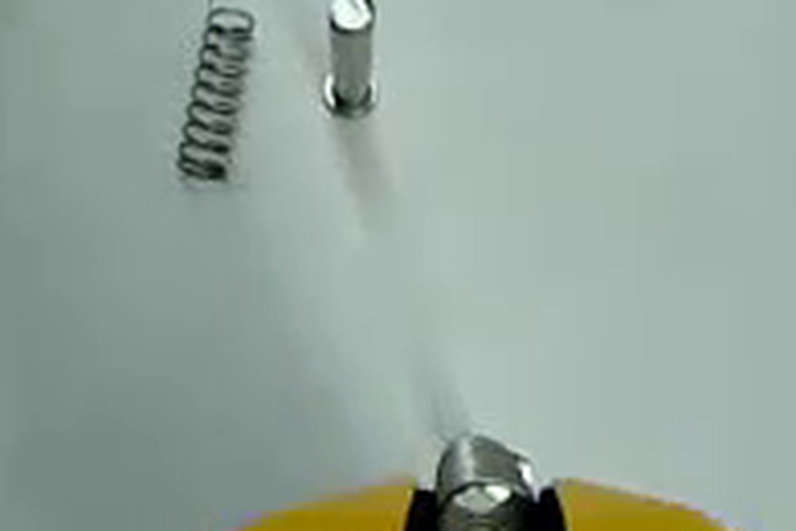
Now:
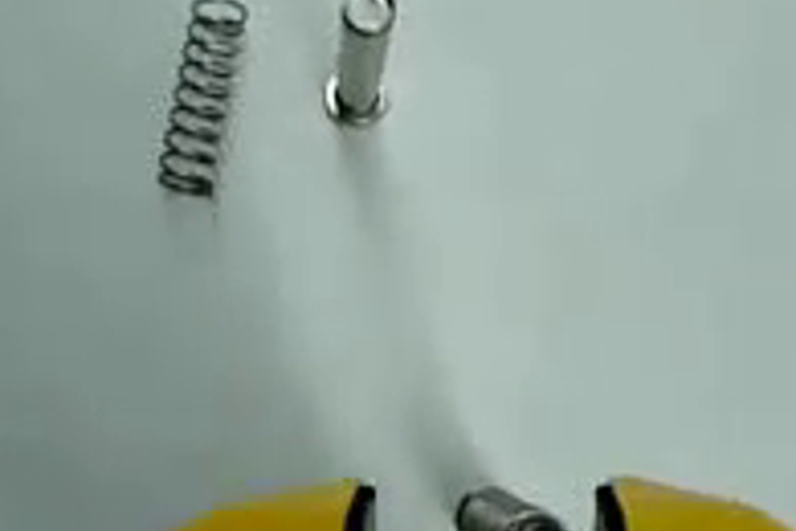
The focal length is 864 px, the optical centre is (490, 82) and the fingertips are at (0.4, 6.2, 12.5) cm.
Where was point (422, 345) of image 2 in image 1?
[418, 321]
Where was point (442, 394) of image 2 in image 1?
[438, 369]
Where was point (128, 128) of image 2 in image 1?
[151, 124]
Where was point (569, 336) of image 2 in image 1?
[553, 320]
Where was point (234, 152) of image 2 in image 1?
[245, 142]
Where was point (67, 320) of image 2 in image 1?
[101, 298]
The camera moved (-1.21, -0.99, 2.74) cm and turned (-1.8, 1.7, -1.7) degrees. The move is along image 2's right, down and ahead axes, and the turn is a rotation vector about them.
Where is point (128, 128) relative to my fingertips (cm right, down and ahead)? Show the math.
Match in image 1: (151, 124)
Lens distortion: large, but it has little effect on this depth
Without the rotation = (151, 124) rotated by (1.8, -1.7, 1.7) degrees = (121, 87)
Disparity in y = 87 − 128 = -41 px
Pixels from centre = 87 − 82 = 5 px
Depth = (focal length × move down − pixels from centre × move ahead) ÷ disparity = (864 × (-0.99) − 5 × 2.74) ÷ (-41) = (-855.36 − 13.7) ÷ (-41) = -869.06 ÷ (-41) = 21.2 cm
Right of the camera ≈ -9.5 cm
Down from the camera ≈ 1.2 cm
From the fingertips = (right, down, depth) − fingertips = (-9.5, 1.2, 21.2) − (0.4, 6.2, 12.5) = (-9.9, -5.0, 8.7) cm
Would the fingertips close on that exact spot? no
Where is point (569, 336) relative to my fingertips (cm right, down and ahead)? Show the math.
Match in image 1: (553, 320)
Lens distortion: small
Without the rotation = (553, 320) rotated by (1.8, -1.7, 1.7) degrees = (520, 292)
Disparity in x = 520 − 569 = -49 px
Pixels from centre = 520 − 490 = 30 px
Depth = (focal length × move right − pixels from centre × move ahead) ÷ disparity = (864 × (-1.21) − 30 × 2.74) ÷ (-49) = (-1045.44 − 82.2) ÷ (-49) = -1127.64 ÷ (-49) = 23.0 cm
Right of the camera ≈ 2.2 cm
Down from the camera ≈ 7.0 cm
From the fingertips = (right, down, depth) − fingertips = (2.2, 7.0, 23.0) − (0.4, 6.2, 12.5) = (1.8, 0.8, 10.5) cm
Would the fingertips close on that exact spot? no
